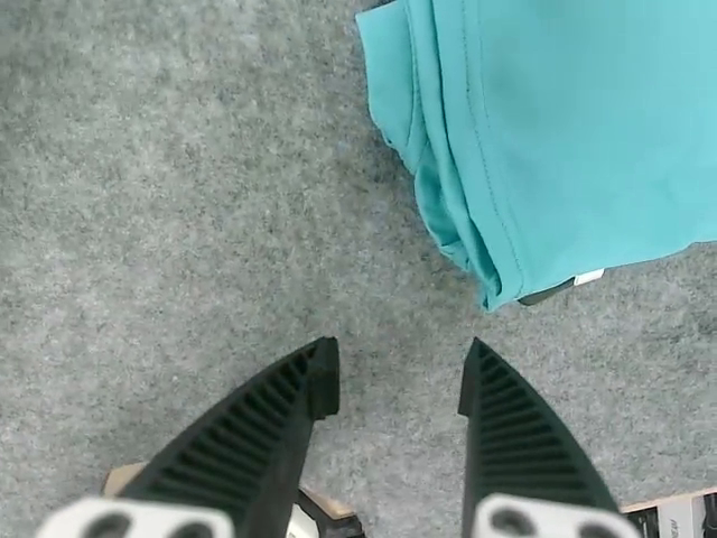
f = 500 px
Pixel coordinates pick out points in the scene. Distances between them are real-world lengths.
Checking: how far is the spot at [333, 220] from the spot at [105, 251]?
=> 10.7 centimeters
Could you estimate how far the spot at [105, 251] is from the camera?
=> 23.7 centimeters
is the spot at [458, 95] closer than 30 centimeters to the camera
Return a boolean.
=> true
